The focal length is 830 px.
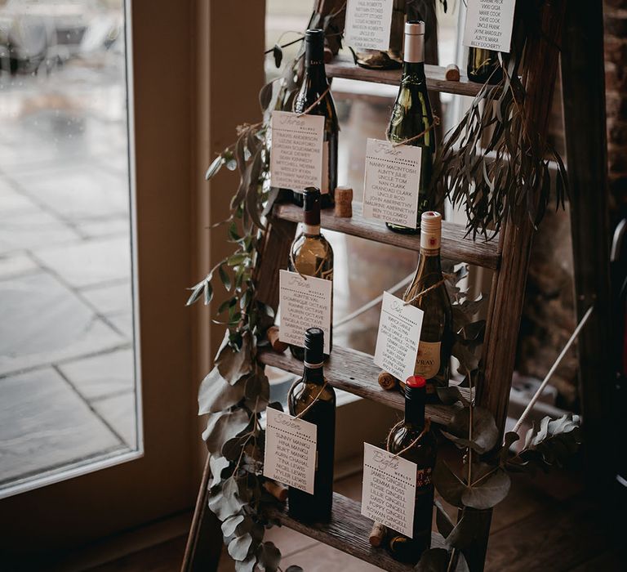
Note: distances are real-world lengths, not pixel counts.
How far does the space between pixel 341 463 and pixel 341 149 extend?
913mm

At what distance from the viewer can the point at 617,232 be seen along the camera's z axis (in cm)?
207

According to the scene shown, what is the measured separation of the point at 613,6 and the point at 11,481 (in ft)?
6.36

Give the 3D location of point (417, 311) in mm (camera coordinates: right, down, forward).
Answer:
(166, 41, 1318)

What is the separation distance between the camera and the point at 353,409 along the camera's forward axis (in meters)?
2.39

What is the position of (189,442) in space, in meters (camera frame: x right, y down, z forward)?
(-0.32, 0.40, 2.13)

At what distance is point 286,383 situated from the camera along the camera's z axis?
2.26 metres

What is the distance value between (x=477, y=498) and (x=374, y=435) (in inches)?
45.0

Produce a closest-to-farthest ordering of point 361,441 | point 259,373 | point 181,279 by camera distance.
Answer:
point 259,373
point 181,279
point 361,441

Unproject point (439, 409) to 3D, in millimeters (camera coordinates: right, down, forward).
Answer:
(210, 206, 1379)

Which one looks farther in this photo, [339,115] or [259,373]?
[339,115]

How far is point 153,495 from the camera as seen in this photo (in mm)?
2119

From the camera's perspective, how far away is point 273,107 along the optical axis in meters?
1.51

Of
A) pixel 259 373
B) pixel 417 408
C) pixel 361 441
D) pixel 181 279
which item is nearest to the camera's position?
pixel 417 408

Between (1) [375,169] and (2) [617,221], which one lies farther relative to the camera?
(2) [617,221]

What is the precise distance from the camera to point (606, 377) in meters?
2.12

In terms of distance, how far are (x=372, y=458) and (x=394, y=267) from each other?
3.78 ft

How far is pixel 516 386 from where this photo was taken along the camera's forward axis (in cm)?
255

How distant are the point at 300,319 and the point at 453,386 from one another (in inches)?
11.9

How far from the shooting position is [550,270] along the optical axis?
254cm

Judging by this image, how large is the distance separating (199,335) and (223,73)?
24.8 inches

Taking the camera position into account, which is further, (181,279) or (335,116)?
(181,279)

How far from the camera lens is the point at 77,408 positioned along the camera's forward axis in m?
2.00
